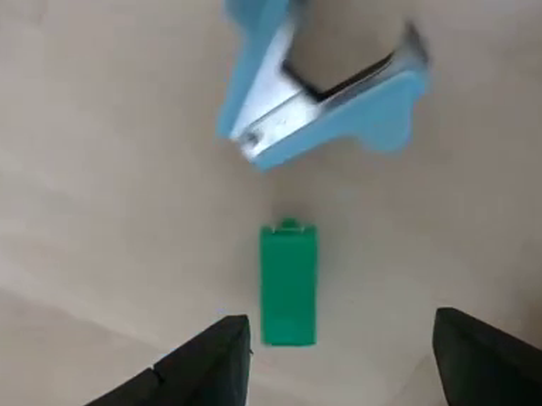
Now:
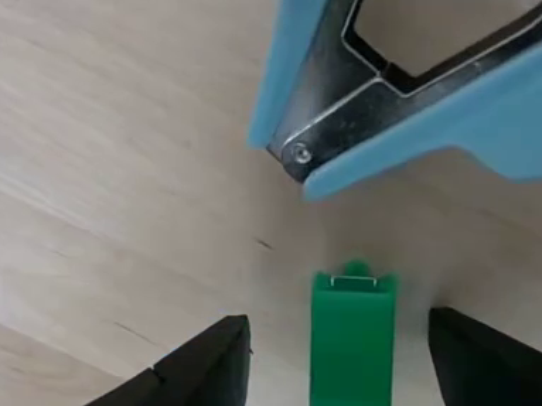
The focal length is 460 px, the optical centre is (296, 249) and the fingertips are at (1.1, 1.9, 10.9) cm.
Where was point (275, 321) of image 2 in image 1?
[228, 259]
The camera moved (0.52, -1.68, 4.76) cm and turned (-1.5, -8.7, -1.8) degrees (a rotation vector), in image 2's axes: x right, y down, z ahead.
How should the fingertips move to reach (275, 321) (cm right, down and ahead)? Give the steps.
Match in image 1: (228, 259)
Lens distortion: small
With the camera's turn undone = (228, 259) rotated by (1.5, 8.7, 1.8) degrees = (298, 246)
Disparity in y = 246 - 321 = -75 px
Pixels from centre = 246 - 249 = -3 px
Depth = (focal length * move down - pixels from centre * move ahead) / disparity = (460 * (-1.68) - (-3) * 4.76) / (-75) = (-772.8 - (-14.28)) / (-75) = -758.52 / (-75) = 10.1 cm
Right of the camera = (x - centre x) * depth / focal length = (275 - 296) * 10.1 / 460 = -0.5 cm
Down from the camera = (y - centre y) * depth / focal length = (321 - 249) * 10.1 / 460 = 1.6 cm
Offset = (right, down, depth) - fingertips = (-0.5, 1.6, 10.1) - (1.1, 1.9, 10.9) = (-1.6, -0.3, -0.8) cm
Between the fingers? yes
